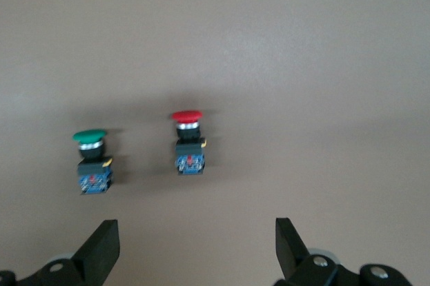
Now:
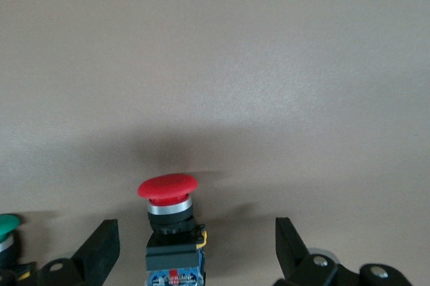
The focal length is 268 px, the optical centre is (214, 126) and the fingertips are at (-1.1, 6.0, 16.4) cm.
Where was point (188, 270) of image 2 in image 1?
[196, 156]
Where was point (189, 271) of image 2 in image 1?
[197, 156]
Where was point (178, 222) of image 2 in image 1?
[192, 133]
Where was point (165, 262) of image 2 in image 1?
[185, 151]
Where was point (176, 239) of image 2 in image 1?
[191, 141]
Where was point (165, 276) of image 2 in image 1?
[185, 159]
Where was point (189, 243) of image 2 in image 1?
[197, 143]
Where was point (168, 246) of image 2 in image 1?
[187, 144]
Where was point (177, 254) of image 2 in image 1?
[191, 148]
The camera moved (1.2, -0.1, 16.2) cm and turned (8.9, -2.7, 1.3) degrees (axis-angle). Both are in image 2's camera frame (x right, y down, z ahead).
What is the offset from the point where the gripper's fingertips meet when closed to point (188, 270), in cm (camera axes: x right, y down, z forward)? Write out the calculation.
In image 1: (196, 156)
Lens distortion: small
With the camera's turn undone = (196, 156) rotated by (-8.9, 2.7, -1.3) degrees = (210, 199)
Parallax in y = 199 - 270 = -71 px
Pixels from centre = 199 - 126 = 73 px
Depth = (focal length * move down - pixels from centre * move ahead) / parallax = (268 * (-0.1) - 73 * 16.2) / (-71) = (-26.8 - 1182.6) / (-71) = -1209.4 / (-71) = 17.0 cm
Right of the camera = (x - centre x) * depth / focal length = (188 - 214) * 17.0 / 268 = -1.6 cm
Down from the camera = (y - centre y) * depth / focal length = (270 - 126) * 17.0 / 268 = 9.1 cm
Offset = (right, down, depth) - fingertips = (-1.6, 9.1, 17.0) - (-1.1, 6.0, 16.4) = (-0.5, 3.1, 0.6) cm
Between the fingers? no
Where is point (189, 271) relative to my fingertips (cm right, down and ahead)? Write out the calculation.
In image 1: (197, 156)
Lens distortion: small
With the camera's turn undone = (197, 156) rotated by (-8.9, 2.7, -1.3) degrees = (211, 199)
Parallax in y = 199 - 271 = -72 px
Pixels from centre = 199 - 126 = 73 px
Depth = (focal length * move down - pixels from centre * move ahead) / parallax = (268 * (-0.1) - 73 * 16.2) / (-72) = (-26.8 - 1182.6) / (-72) = -1209.4 / (-72) = 16.8 cm
Right of the camera = (x - centre x) * depth / focal length = (189 - 214) * 16.8 / 268 = -1.6 cm
Down from the camera = (y - centre y) * depth / focal length = (271 - 126) * 16.8 / 268 = 9.1 cm
Offset = (right, down, depth) - fingertips = (-1.6, 9.1, 16.8) - (-1.1, 6.0, 16.4) = (-0.5, 3.1, 0.4) cm
Between the fingers? no
